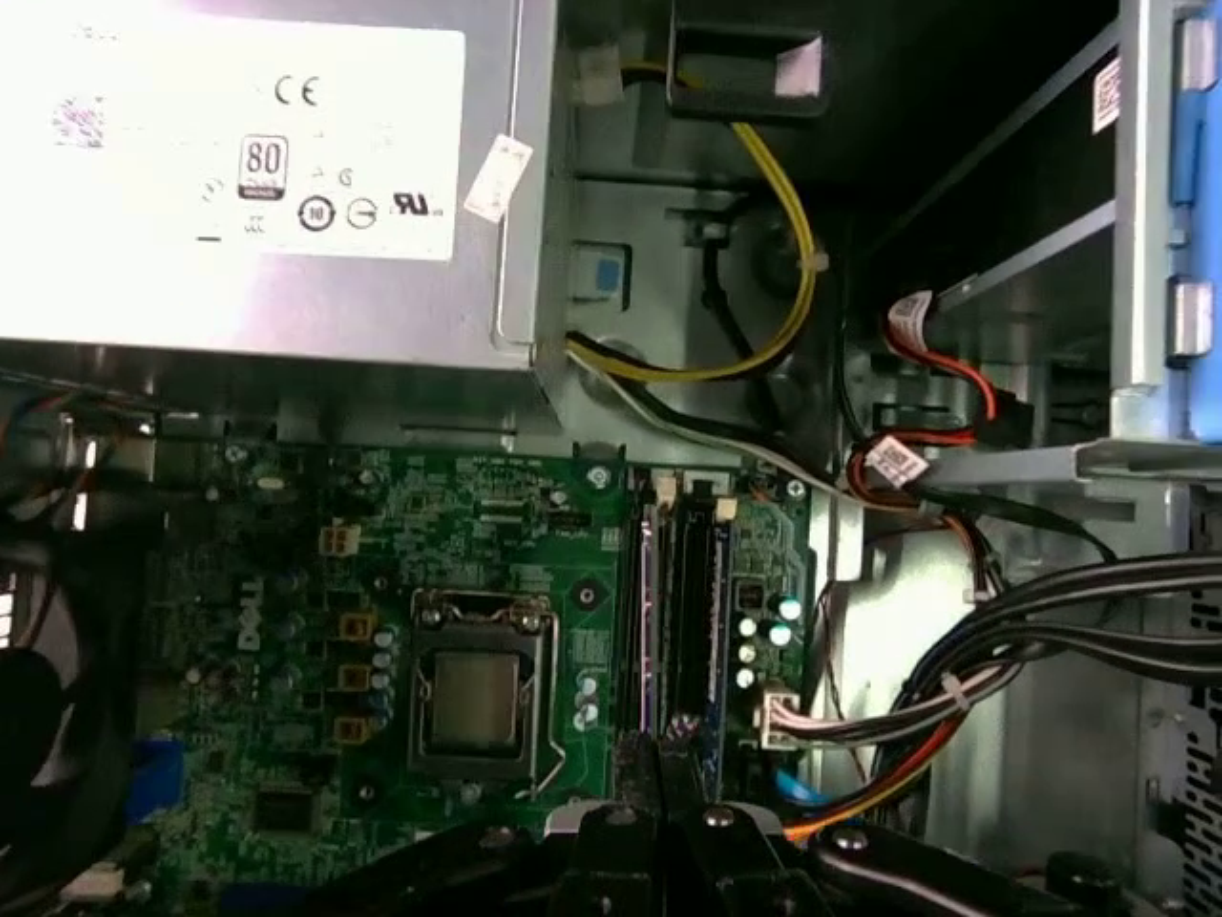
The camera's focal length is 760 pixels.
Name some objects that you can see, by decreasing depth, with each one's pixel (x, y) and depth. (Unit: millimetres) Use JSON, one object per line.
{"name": "green computer motherboard", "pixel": [352, 656], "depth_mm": 273}
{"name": "computer processor", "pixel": [482, 679], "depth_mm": 268}
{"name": "black cable bundle", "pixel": [990, 646], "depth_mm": 224}
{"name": "red cable", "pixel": [961, 369], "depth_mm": 210}
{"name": "black cooling fan", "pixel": [69, 604], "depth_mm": 203}

